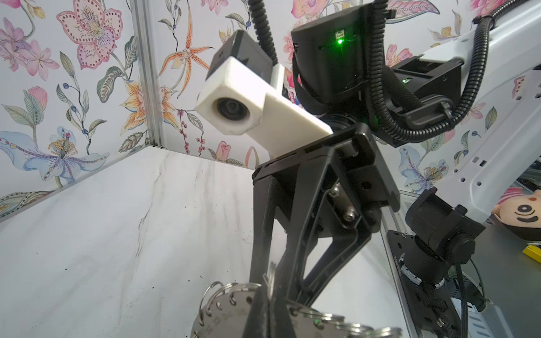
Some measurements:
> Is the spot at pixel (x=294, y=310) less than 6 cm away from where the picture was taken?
no
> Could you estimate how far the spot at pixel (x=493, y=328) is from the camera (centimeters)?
33.6
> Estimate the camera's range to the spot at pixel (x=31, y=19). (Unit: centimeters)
41.7
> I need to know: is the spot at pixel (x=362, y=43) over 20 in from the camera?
no
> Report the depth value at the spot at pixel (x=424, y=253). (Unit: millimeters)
360
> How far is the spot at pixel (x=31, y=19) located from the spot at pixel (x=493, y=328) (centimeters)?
93.6
